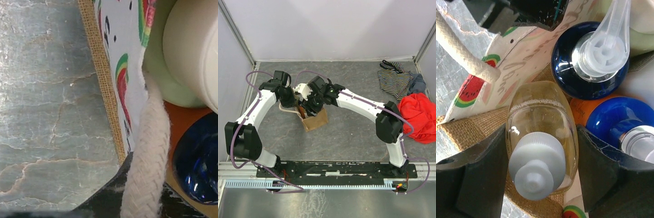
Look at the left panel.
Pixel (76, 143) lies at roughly 27 cm from the camera.
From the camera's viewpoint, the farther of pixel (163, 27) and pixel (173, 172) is pixel (173, 172).
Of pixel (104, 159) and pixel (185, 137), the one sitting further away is pixel (104, 159).
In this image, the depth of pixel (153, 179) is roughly 7 cm.
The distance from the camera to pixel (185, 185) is 13 cm.
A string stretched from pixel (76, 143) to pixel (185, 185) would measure 15 cm.
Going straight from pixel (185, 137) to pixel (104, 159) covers 17 cm.
